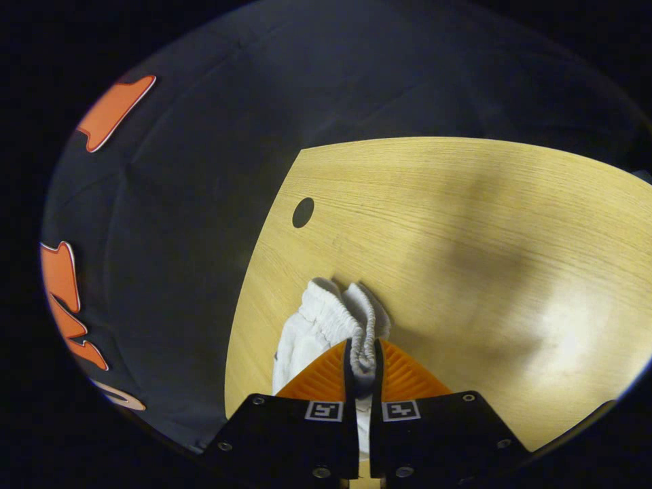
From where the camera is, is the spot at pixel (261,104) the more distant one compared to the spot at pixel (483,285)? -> Yes
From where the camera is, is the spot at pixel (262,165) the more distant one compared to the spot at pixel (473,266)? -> Yes
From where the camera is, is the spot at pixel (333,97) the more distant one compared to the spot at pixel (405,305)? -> Yes
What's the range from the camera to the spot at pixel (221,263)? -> 48.3 cm
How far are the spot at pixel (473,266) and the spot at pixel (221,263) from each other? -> 50.3 cm
